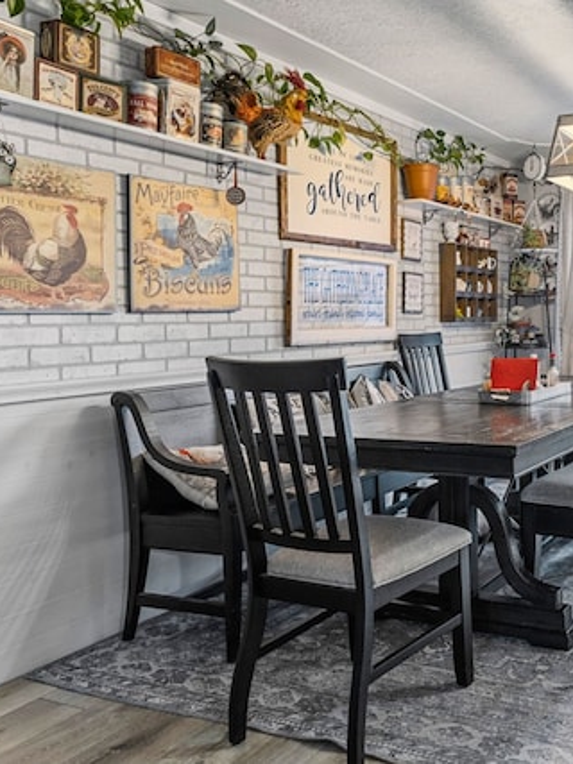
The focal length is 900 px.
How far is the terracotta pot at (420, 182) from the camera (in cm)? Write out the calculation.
Endpoints: (420, 161), (420, 199)
Actual size ≈ 21.3 cm
Apparent size = 199 - 161 = 38 px
Distance = focal length * actual size / apparent size = 900 * 21.3 / 38 = 504.5 cm
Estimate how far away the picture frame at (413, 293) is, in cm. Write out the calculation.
Endpoints: (412, 271), (412, 315)
Actual size ≈ 25.2 cm
Apparent size = 315 - 271 = 44 px
Distance = focal length * actual size / apparent size = 900 * 25.2 / 44 = 515.5 cm
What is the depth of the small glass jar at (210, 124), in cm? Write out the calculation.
Endpoints: (212, 101), (211, 146)
Actual size ≈ 17.1 cm
Apparent size = sqrt((212 - 211)^2 + (146 - 101)^2) = 45 px
Distance = focal length * actual size / apparent size = 900 * 17.1 / 45 = 342.0 cm
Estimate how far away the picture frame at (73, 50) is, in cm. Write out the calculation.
Endpoints: (39, 35), (100, 57)
Actual size ≈ 20.4 cm
Apparent size = sqrt((100 - 39)^2 + (57 - 35)^2) = 65 px
Distance = focal length * actual size / apparent size = 900 * 20.4 / 65 = 282.5 cm
